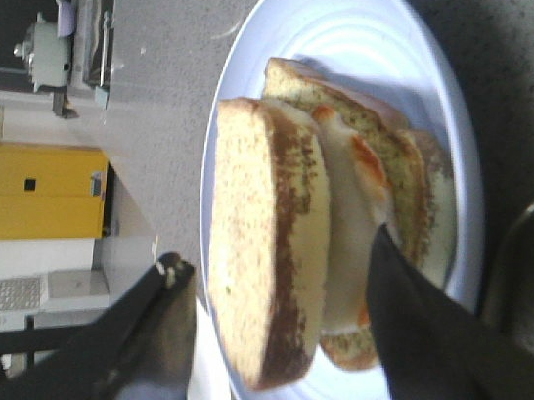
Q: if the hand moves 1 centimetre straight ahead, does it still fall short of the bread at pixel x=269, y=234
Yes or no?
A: yes
